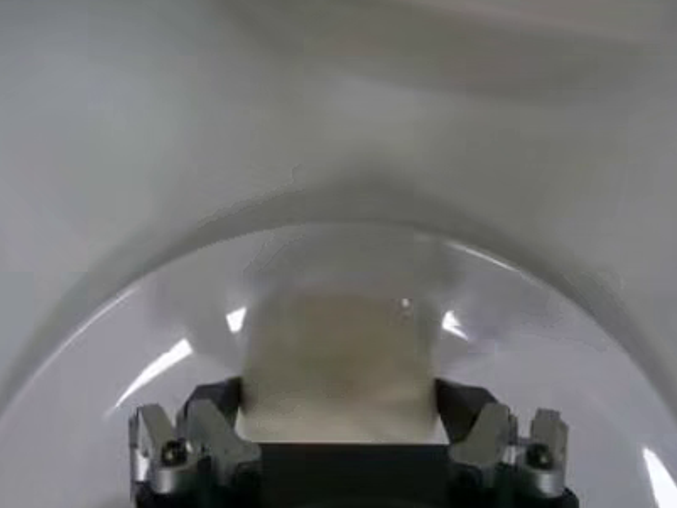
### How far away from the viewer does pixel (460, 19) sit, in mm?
That's 274 mm.

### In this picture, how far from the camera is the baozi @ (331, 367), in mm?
Roughly 232 mm from the viewpoint.

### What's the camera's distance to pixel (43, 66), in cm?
Looks like 25.4 cm.

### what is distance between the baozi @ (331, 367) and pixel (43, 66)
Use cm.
Straight line: 19.4 cm.

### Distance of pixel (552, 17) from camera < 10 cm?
no

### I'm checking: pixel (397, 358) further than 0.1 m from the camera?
yes

